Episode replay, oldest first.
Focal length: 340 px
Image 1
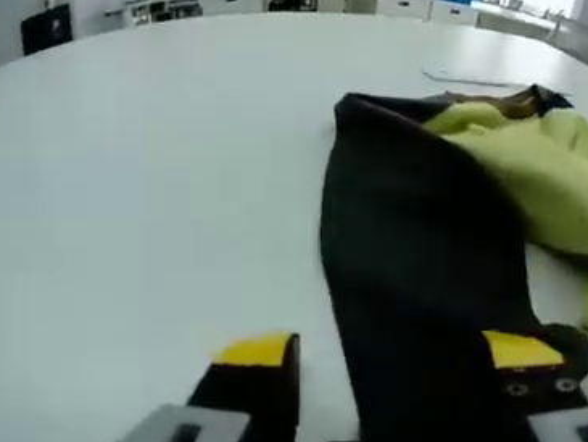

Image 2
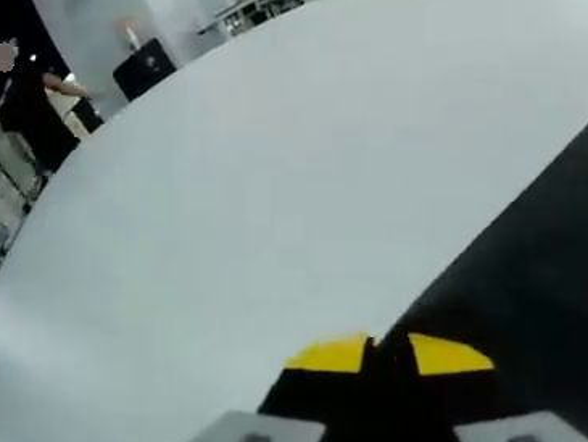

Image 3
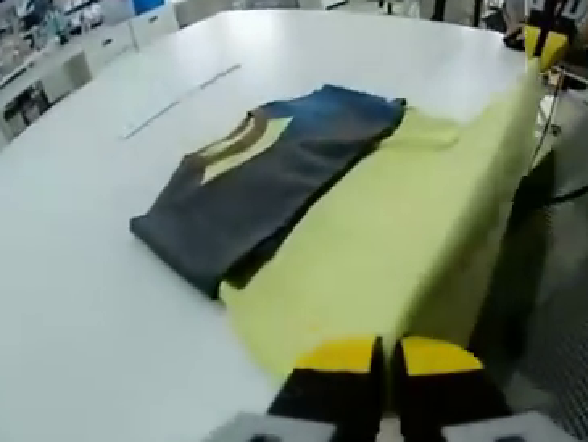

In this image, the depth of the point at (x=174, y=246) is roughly 32 cm.
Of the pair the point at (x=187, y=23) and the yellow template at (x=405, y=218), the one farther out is the point at (x=187, y=23).
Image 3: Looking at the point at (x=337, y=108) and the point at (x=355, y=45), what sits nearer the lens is the point at (x=337, y=108).
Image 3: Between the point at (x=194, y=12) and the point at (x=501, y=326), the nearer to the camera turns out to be the point at (x=501, y=326).
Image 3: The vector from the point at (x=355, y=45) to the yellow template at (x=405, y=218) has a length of 51 cm.
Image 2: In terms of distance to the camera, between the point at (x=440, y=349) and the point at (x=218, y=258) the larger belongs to the point at (x=218, y=258).
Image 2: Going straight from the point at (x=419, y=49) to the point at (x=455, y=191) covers 21 cm.
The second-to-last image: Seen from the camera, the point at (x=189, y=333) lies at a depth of 21 cm.
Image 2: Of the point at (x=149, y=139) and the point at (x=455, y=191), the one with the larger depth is the point at (x=149, y=139).
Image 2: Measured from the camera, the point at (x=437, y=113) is 22 cm away.
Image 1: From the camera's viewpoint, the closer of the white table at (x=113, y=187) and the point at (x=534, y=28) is the white table at (x=113, y=187).
